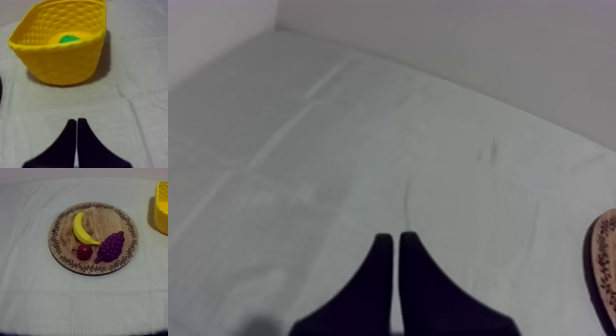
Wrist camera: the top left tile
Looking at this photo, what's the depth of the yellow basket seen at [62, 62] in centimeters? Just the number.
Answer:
28.7
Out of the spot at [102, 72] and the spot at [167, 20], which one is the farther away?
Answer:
spot at [167, 20]
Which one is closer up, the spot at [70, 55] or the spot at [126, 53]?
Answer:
spot at [70, 55]
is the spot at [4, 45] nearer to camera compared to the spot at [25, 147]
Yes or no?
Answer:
no
